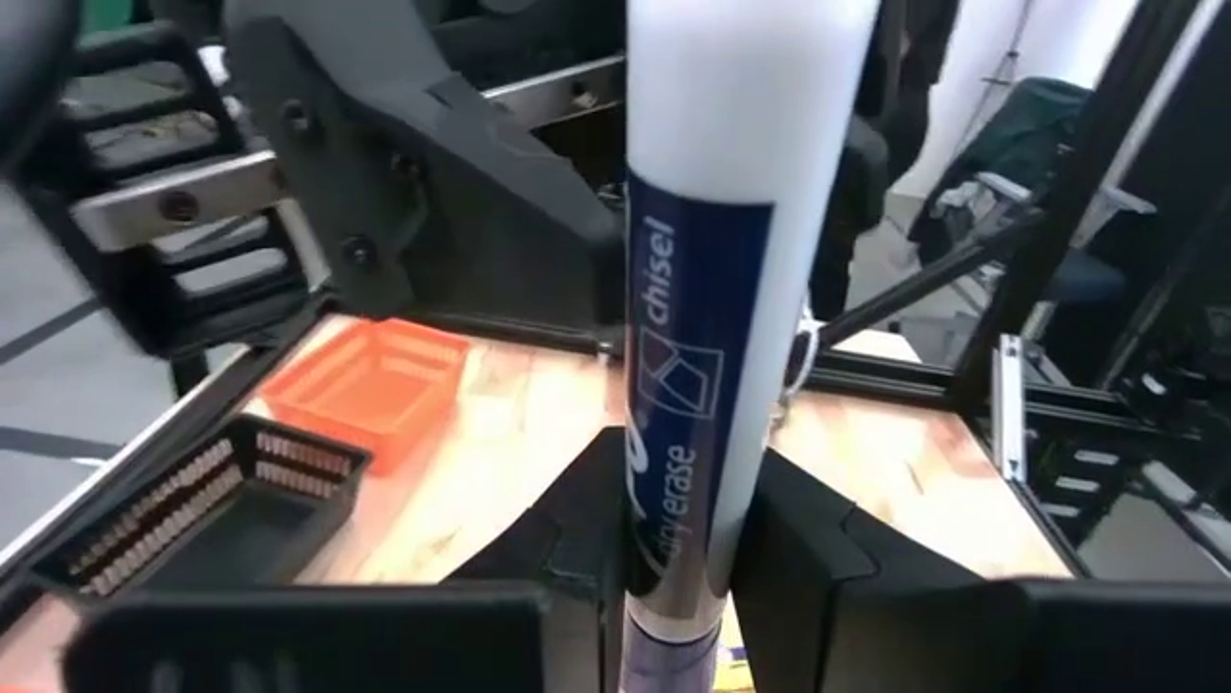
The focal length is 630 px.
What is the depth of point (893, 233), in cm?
354.0
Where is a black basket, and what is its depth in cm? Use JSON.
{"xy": [224, 526], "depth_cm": 42.4}
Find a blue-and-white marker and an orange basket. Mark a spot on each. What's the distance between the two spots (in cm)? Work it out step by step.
Blue-and-white marker: pixel (745, 68), depth ~ 4.4 cm
Orange basket: pixel (366, 393), depth ~ 57.3 cm
Gap in the image plane ~ 24.9 cm
Depth gap = 57.3 - 4.4 = 52.9 cm
Total distance = sqrt(gap in the image plane**2 + depth gap**2) = sqrt(24.9**2 + 52.9**2) = 58.5 cm
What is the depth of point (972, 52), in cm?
341.6
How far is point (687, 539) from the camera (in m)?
0.08
